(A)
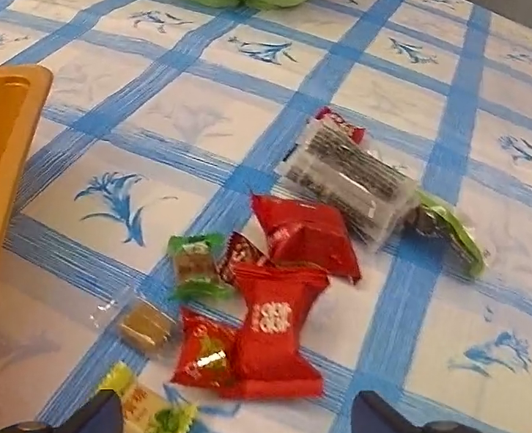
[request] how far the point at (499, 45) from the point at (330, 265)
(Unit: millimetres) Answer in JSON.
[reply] {"answer_mm": 460}
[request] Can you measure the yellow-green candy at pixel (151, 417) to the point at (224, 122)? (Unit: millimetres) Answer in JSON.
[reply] {"answer_mm": 234}
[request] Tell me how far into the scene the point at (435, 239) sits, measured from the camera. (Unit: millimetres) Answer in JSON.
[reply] {"answer_mm": 335}
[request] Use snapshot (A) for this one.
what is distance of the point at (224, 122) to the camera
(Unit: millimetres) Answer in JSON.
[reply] {"answer_mm": 391}
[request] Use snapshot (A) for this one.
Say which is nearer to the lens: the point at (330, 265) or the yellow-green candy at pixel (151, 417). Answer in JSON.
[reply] {"answer": "yellow-green candy at pixel (151, 417)"}
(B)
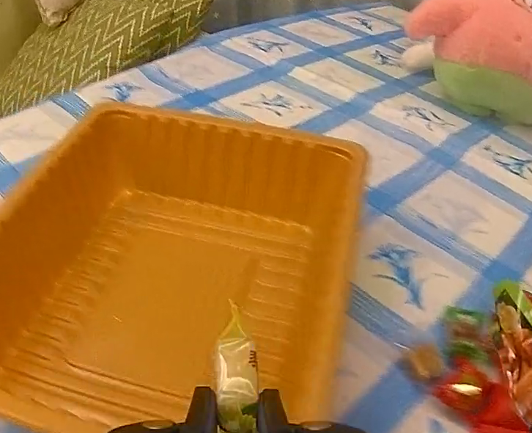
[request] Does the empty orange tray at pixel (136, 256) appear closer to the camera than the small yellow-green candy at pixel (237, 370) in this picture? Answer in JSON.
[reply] {"answer": false}
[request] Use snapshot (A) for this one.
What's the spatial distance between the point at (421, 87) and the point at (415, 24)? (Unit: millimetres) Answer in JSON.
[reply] {"answer_mm": 161}
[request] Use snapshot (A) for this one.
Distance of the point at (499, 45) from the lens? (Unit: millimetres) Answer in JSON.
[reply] {"answer_mm": 601}
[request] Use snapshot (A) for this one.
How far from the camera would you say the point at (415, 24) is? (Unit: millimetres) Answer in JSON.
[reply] {"answer_mm": 592}
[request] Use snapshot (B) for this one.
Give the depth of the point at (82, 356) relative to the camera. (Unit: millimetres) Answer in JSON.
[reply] {"answer_mm": 304}
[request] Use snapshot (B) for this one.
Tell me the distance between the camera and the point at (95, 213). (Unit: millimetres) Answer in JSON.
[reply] {"answer_mm": 394}
